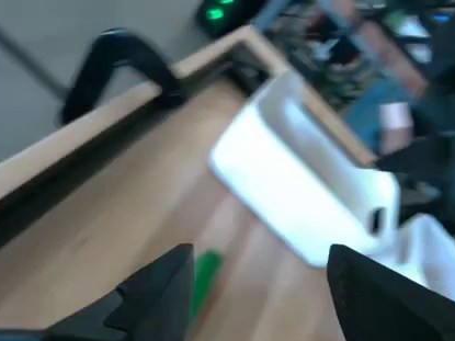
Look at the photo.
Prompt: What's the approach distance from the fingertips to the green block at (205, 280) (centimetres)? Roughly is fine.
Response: 14 centimetres

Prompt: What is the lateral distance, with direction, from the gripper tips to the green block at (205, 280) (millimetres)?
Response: left by 33 millimetres

